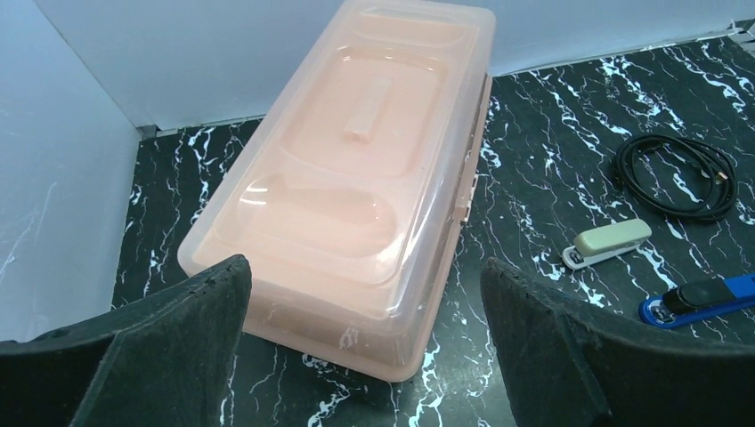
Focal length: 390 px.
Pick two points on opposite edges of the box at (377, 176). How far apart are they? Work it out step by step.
Real span: about 22.6 cm
Opposite edges: (253, 137), (467, 205)
Apparent span = sqrt((467 - 253)^2 + (205 - 137)^2) = 225 px
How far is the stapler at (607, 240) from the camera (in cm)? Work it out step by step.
Real span: about 10.9 cm
Opposite edges: (562, 257), (648, 226)
Apparent span = sqrt((648 - 562)^2 + (257 - 226)^2) = 91 px
Distance from the camera = focal length * real span / apparent span = 390 * 10.9 / 91 = 46.7 cm
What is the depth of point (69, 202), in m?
0.479
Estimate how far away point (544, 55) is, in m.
0.707
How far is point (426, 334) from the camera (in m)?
0.346
